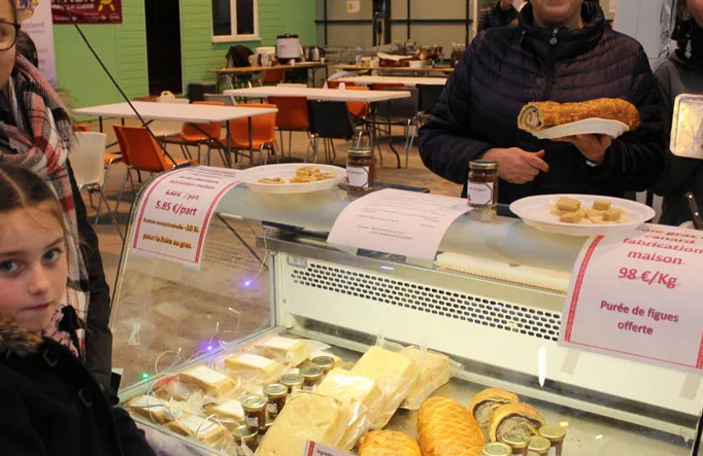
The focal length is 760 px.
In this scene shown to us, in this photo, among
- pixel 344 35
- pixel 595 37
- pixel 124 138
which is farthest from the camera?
pixel 344 35

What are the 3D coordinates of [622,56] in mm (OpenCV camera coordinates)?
(727, -463, 2035)

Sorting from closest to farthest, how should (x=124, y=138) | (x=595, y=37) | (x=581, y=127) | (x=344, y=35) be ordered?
(x=581, y=127), (x=595, y=37), (x=124, y=138), (x=344, y=35)

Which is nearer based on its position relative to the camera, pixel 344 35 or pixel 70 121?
pixel 70 121

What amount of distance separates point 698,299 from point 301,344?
109 centimetres

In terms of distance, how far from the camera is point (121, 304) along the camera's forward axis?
2053 mm

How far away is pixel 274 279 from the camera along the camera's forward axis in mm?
2177

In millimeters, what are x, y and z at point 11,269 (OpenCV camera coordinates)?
(-555, 67, 1239)

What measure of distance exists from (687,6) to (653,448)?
1364mm

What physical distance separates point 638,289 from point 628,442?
432 millimetres

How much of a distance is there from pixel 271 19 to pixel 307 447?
17.0 metres

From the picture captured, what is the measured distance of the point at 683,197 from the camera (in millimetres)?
2190

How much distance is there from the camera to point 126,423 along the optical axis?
1509mm

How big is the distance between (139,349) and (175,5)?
14994mm

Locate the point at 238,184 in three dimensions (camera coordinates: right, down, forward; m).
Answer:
(-0.28, -0.11, 1.90)

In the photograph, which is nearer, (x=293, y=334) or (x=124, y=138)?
(x=293, y=334)

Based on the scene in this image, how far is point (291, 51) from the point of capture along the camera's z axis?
14478 mm

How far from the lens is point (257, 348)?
2077 millimetres

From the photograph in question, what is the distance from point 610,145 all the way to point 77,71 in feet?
42.4

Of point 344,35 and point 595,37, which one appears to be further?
point 344,35

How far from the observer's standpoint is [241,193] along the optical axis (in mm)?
1868

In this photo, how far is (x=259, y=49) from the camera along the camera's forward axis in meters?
14.8

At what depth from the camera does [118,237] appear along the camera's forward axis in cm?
623
